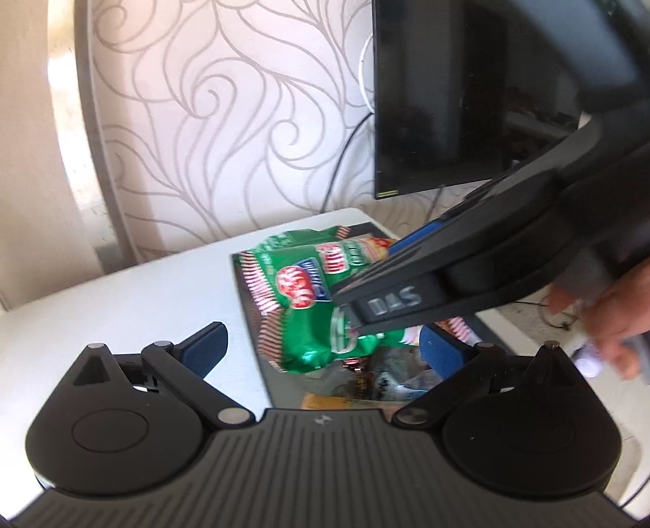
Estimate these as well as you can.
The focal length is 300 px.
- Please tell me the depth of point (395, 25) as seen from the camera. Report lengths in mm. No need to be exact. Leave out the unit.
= 377
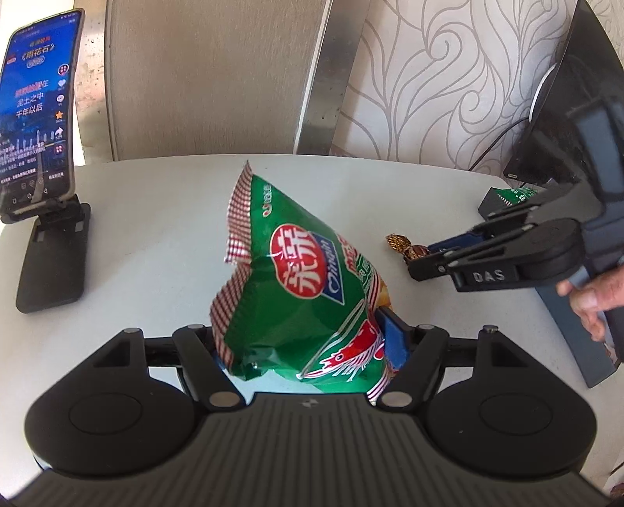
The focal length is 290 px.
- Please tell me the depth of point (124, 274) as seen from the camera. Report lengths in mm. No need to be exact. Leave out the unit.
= 183
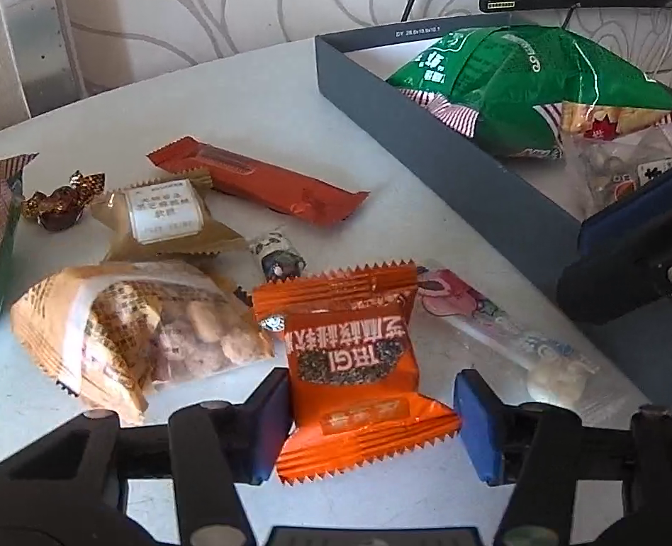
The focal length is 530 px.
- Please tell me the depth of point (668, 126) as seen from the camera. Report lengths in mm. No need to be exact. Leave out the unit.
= 229
